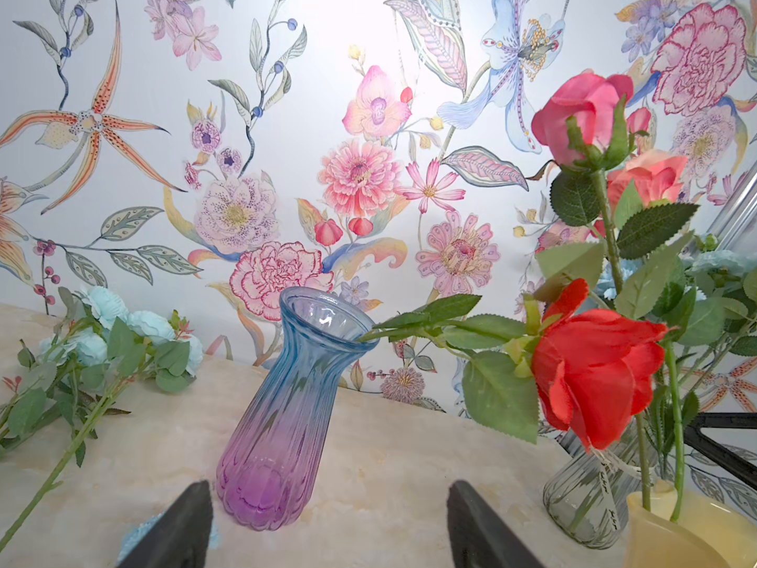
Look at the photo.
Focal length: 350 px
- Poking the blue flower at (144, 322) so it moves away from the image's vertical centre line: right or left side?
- right
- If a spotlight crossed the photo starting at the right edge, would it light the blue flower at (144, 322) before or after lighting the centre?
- after
